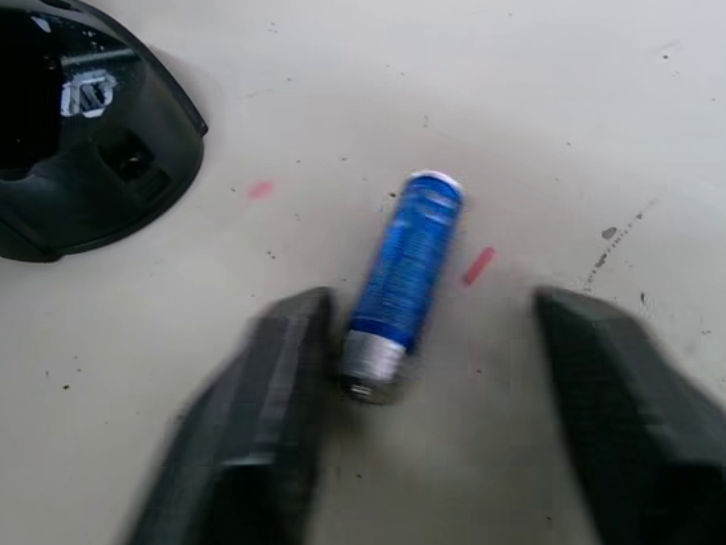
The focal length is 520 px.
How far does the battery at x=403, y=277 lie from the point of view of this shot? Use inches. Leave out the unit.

3.9

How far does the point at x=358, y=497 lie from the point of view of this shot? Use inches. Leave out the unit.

3.3

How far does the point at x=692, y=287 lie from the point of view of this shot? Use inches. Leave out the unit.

4.0

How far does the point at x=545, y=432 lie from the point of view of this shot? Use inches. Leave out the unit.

3.5

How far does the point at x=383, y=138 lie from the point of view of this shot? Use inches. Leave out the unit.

5.1

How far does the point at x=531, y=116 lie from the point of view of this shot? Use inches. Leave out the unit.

5.2

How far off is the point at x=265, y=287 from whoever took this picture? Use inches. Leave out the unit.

4.3

